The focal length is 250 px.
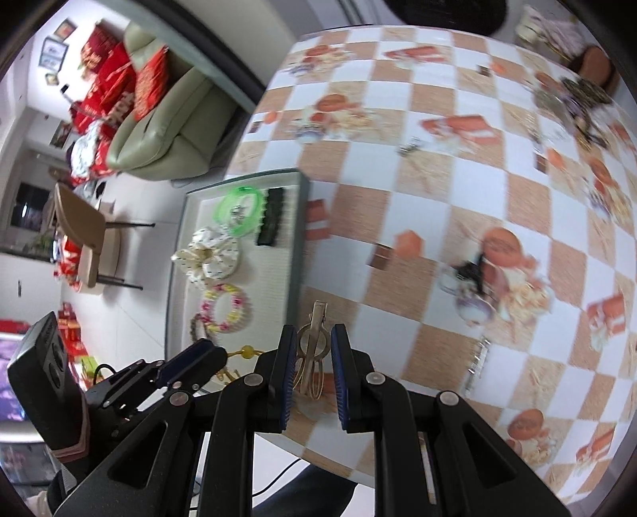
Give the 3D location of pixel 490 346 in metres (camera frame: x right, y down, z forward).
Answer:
(0.178, 0.075, 0.190)

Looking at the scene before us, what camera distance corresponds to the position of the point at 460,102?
224 millimetres

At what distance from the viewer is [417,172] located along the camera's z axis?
0.244 metres

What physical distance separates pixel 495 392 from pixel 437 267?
152 millimetres

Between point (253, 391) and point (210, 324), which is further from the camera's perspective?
point (210, 324)

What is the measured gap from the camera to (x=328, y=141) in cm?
29.6

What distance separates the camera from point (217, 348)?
0.171m

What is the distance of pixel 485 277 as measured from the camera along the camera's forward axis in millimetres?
202

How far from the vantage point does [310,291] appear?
278 millimetres

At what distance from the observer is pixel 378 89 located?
27.4 centimetres

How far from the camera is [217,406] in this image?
0.200 feet

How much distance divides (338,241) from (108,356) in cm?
250.9

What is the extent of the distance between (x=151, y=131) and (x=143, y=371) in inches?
38.56

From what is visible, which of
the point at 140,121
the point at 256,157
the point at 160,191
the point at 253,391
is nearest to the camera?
the point at 253,391

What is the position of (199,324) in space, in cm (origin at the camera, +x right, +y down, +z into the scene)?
(-16.8, 7.9, 33.3)

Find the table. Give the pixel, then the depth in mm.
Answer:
(438, 179), 233 mm

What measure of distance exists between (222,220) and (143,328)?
150.2cm
